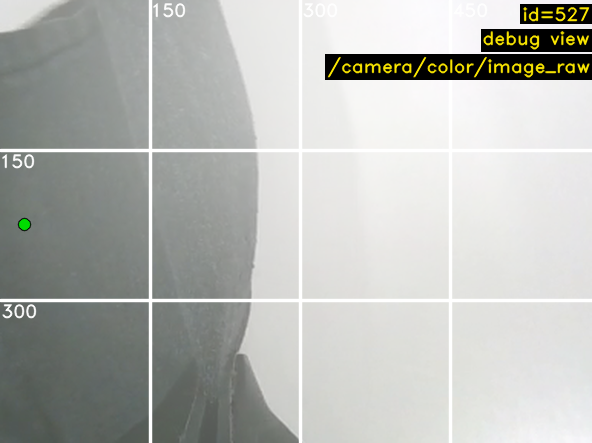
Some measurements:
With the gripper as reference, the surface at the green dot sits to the left.
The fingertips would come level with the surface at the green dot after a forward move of 8.0 centimeters.
